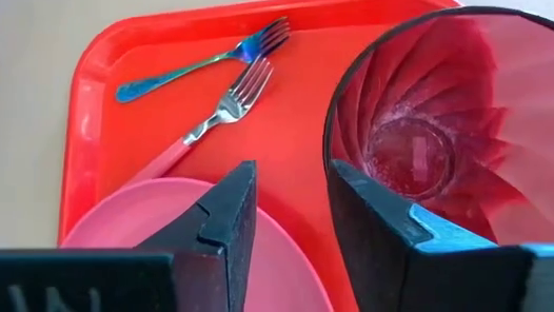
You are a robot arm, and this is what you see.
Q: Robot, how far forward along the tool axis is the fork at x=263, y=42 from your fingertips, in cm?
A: 20.2
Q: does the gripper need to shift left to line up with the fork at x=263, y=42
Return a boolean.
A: true
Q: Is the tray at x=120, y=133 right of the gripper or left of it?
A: left
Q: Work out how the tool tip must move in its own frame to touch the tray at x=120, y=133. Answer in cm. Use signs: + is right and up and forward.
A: [-15.2, -7.1, 21.1]
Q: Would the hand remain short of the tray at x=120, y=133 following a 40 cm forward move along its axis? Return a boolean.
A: false
